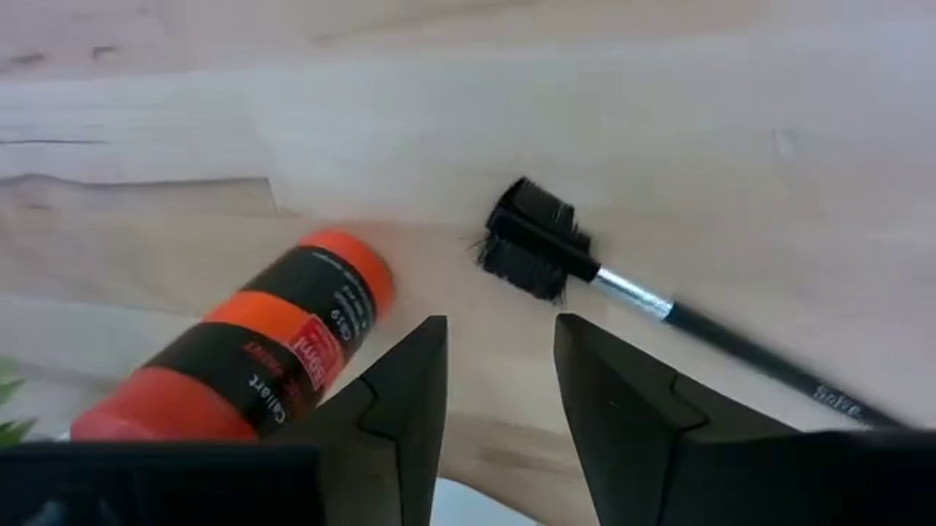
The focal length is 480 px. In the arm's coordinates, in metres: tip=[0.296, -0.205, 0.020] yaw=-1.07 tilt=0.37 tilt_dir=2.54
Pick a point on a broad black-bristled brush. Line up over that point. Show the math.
Broad black-bristled brush: at (534, 247)
Where the gripper would land: (532, 287)
Offset right in the picture ≈ 0.000 m
Offset up in the picture ≈ 0.014 m
Picture right, in the arm's axes = (cos(yaw), sin(yaw)) = (cos(-1.07), sin(-1.07)) = (0.480, -0.877)
Picture up, in the arm's axes = (-sin(yaw), cos(yaw)) = (0.877, 0.480)
Move = offset right × picture right + offset up × picture up = 0.000 × (0.480, -0.877) + 0.014 × (0.877, 0.480) = (0.012, 0.007) m
Target = tip + move = (0.296, -0.205) + (0.012, 0.007) = (0.308, -0.198) m
Length of the move = √(0.012² + 0.007²) = 0.014 m
Lined up before the move (within 0.02 m)? 0.014 < 0.02, so yes
